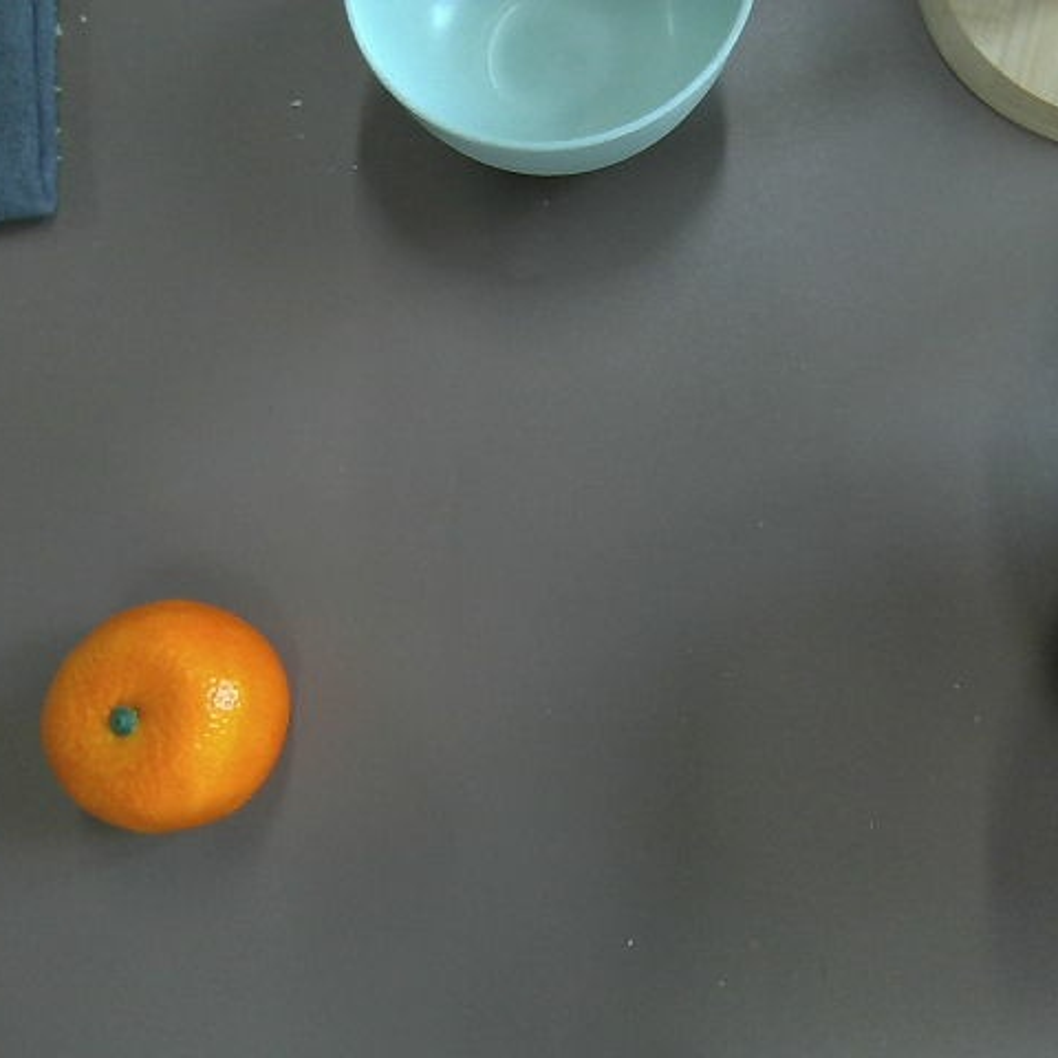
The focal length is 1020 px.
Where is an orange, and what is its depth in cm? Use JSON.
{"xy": [164, 721], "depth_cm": 30.3}
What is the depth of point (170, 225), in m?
0.387
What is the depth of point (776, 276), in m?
0.365
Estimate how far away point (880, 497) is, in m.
0.350
